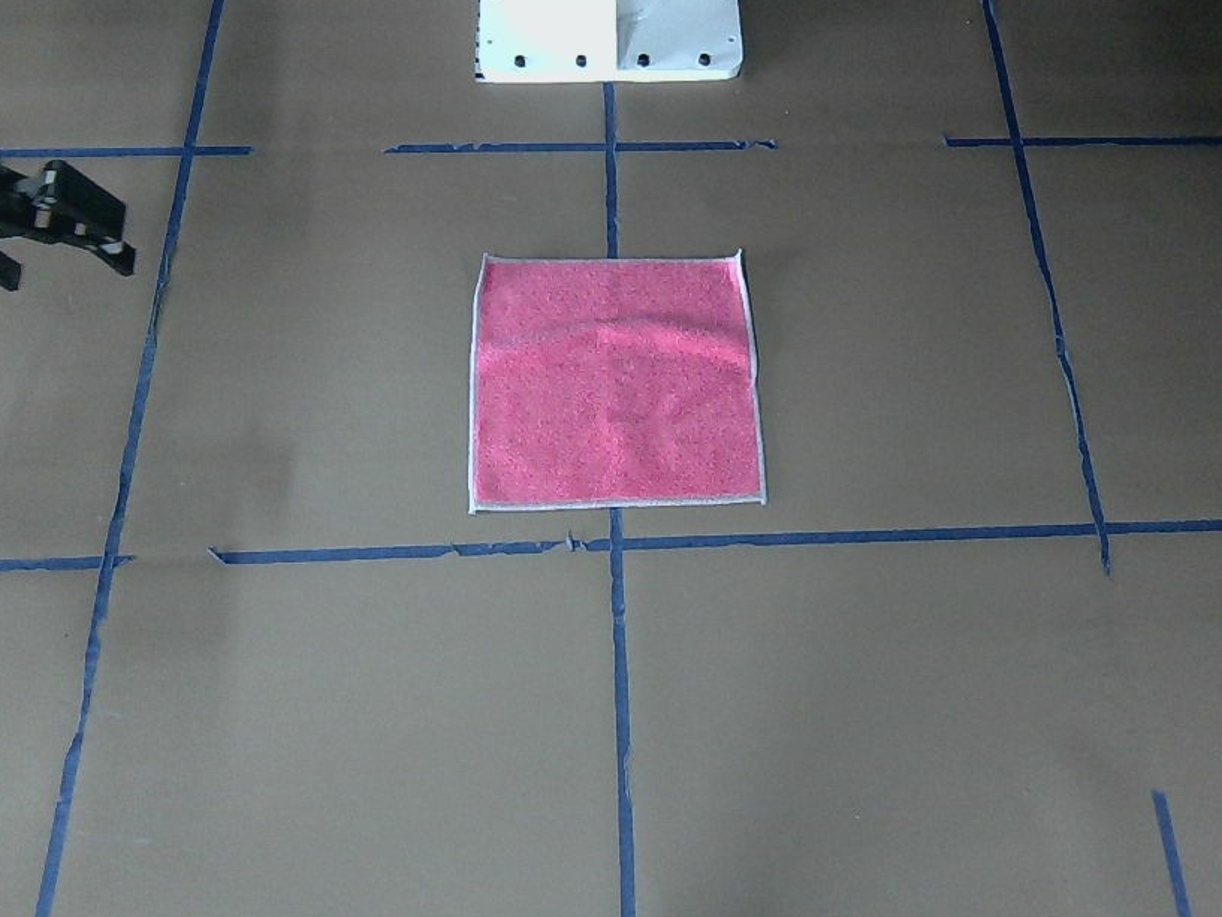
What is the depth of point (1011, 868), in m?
0.749
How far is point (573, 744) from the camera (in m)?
0.775
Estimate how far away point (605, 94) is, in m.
1.023
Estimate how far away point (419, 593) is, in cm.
81.1
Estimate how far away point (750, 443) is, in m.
0.875
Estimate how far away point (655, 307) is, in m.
0.920
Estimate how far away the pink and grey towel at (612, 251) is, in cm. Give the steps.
Opposite edges: (485, 253), (738, 249)
Actual size ≈ 22.9 cm
Size in pixels = √((738 - 485)² + (253 - 249)²) = 253 px
Focal length ≈ 1030 px
Distance = focal length × actual size / size in pixels = 1030 × 22.9 / 253 = 93.2 cm
